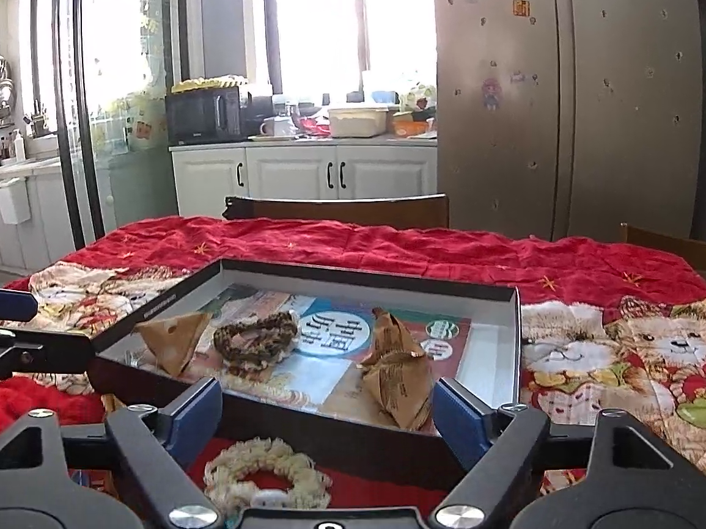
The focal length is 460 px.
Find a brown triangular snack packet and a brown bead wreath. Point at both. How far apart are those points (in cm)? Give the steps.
Brown triangular snack packet: at (173, 340), depth ≈ 34.5 cm
Brown bead wreath: at (258, 346), depth ≈ 35.8 cm
Difference across the image ≈ 6.7 cm
Depth difference = 35.8 − 34.5 = 1.3 cm
Total distance = √(difference across the image² + depth difference²) = √(6.7² + 1.3²) = 6.8 cm
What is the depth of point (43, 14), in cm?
272.1
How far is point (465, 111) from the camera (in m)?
1.313
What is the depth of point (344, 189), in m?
1.912
